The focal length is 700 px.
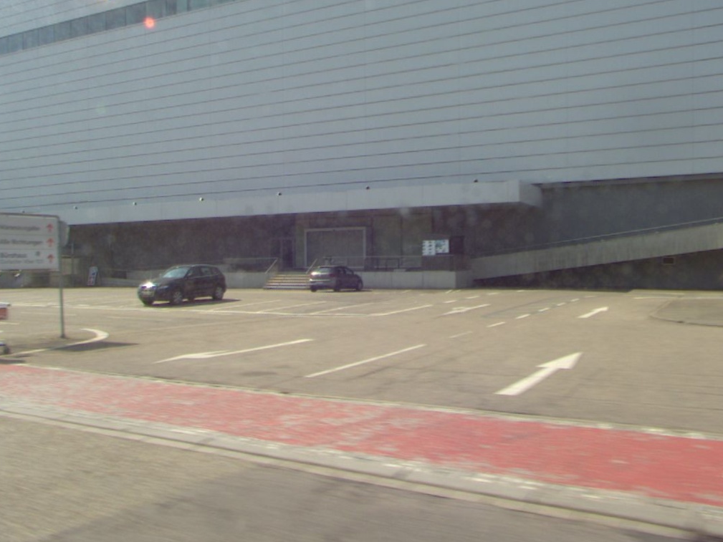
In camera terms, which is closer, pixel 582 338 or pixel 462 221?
pixel 582 338

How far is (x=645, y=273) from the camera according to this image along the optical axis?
40.6 meters

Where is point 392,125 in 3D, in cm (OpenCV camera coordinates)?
(205, -934, 4696)

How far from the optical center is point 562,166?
42.0 metres

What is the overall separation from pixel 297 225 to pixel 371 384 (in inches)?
1662

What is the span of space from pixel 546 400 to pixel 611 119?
35826mm

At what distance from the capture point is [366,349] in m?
13.4

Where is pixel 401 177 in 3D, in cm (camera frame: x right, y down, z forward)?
(261, -600, 4673)

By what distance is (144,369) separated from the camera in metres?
10.7

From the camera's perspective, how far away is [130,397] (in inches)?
321

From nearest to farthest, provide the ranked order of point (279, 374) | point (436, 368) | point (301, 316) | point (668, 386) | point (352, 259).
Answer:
point (668, 386), point (279, 374), point (436, 368), point (301, 316), point (352, 259)

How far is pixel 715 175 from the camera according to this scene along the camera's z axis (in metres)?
38.4

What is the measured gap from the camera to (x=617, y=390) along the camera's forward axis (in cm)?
914

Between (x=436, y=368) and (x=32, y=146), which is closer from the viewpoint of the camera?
(x=436, y=368)

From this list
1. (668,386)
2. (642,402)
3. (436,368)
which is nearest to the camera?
(642,402)

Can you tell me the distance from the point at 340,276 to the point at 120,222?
28.6 metres

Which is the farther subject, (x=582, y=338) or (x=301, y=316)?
(x=301, y=316)

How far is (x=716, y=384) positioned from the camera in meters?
9.58

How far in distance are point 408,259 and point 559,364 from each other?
30380mm

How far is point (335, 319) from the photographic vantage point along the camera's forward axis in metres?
21.0

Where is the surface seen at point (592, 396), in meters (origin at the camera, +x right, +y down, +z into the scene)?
(2.79, 1.46, 8.56)

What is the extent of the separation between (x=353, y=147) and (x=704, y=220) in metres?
22.1

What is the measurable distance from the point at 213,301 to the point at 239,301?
1204mm
